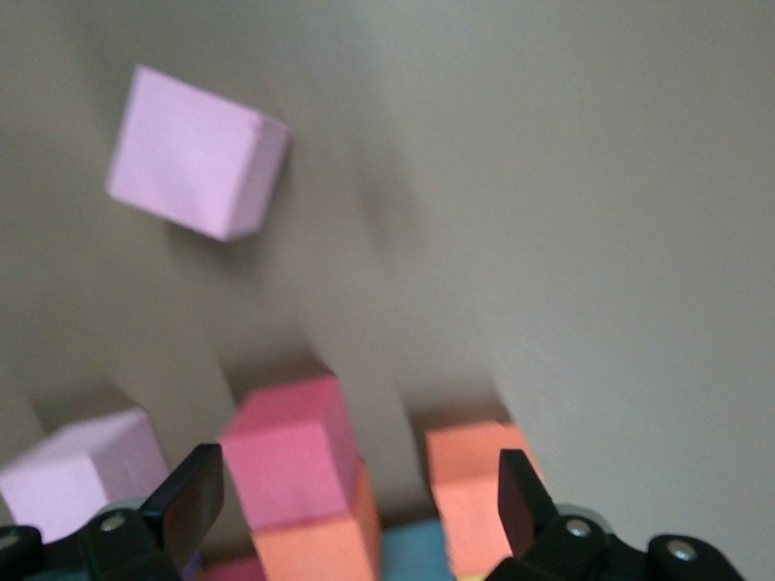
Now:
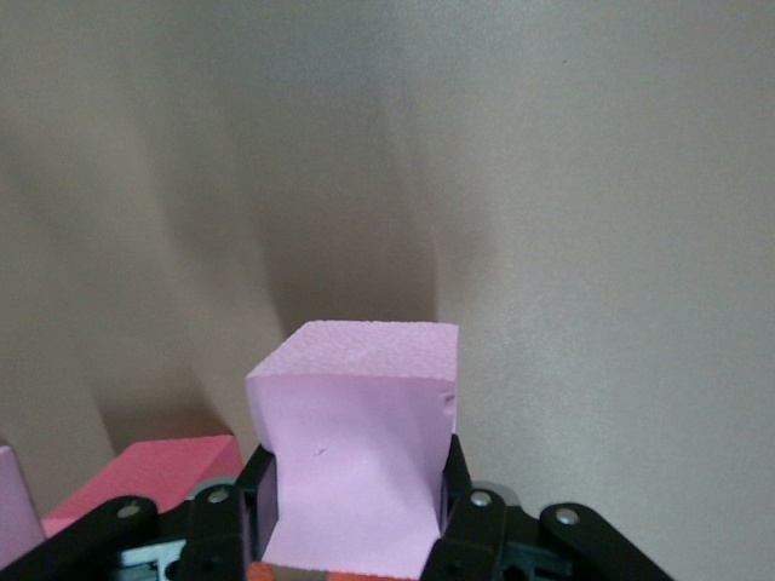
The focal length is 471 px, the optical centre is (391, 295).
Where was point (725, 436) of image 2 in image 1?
[704, 331]
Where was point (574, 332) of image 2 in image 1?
[593, 265]
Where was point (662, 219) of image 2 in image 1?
[648, 177]
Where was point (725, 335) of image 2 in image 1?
[698, 257]
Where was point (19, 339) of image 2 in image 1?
[153, 317]
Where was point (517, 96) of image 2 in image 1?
[541, 96]
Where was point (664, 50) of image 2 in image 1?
[639, 58]
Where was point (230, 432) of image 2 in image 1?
[333, 374]
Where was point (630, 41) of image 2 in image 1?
[616, 54]
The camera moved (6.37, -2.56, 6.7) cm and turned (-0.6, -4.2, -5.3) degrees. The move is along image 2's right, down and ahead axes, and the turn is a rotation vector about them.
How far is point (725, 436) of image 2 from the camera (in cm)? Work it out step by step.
In image 1: (704, 331)
Lens distortion: small
Without the rotation = (704, 331) rotated by (0.6, 4.2, 5.3) degrees = (751, 360)
Disparity in y = 360 - 436 = -76 px
Pixels from centre = 360 - 295 = 65 px
Depth = (focal length × move down - pixels from centre × move ahead) / disparity = (471 × (-2.56) - 65 × 6.7) / (-76) = (-1205.76 - 435.5) / (-76) = -1641.26 / (-76) = 21.6 cm
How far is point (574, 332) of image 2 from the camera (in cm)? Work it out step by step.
In image 1: (593, 265)
Lens distortion: small
Without the rotation = (593, 265) rotated by (0.6, 4.2, 5.3) degrees = (638, 280)
Disparity in x = 638 - 574 = 64 px
Pixels from centre = 638 - 391 = 247 px
Depth = (focal length × move right - pixels from centre × move ahead) / disparity = (471 × 6.37 - 247 × 6.7) / 64 = (3000.27 - 1654.9) / 64 = 1345.37 / 64 = 21.0 cm
